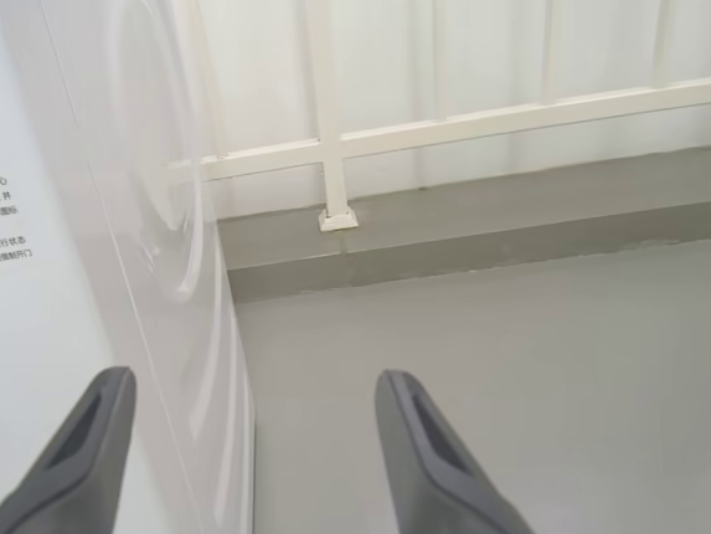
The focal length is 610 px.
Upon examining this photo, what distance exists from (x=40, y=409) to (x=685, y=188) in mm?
1240

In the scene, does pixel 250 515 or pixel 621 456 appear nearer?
pixel 250 515

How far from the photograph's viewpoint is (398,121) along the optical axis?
4.171 ft

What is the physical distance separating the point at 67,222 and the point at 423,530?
223 millimetres

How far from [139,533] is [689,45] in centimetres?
130.1

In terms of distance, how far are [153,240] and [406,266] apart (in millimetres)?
826

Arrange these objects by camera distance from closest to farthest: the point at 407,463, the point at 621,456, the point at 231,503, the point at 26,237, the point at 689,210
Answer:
1. the point at 407,463
2. the point at 26,237
3. the point at 231,503
4. the point at 621,456
5. the point at 689,210

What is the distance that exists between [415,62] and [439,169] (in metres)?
0.257

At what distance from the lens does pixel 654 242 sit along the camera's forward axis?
3.975ft

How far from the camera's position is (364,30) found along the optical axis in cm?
119.2

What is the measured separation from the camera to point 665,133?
1429mm

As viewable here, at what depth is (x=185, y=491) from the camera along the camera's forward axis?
374mm

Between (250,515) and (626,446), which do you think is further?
(626,446)

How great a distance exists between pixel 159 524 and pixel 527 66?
3.706 ft

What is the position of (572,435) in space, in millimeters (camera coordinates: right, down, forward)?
(261, 208, 792)

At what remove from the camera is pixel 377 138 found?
1240mm

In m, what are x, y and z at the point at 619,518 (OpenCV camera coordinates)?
(0.273, 0.264, 0.672)

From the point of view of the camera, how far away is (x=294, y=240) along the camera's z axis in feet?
4.076

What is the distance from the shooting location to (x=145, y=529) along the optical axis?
1.085 feet

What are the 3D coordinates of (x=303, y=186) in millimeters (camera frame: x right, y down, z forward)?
(-118, -171, 1334)

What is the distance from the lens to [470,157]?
140.4 cm

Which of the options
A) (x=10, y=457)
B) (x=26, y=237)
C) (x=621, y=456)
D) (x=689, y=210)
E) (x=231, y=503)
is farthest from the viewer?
(x=689, y=210)

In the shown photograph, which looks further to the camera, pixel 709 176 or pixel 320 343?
pixel 709 176
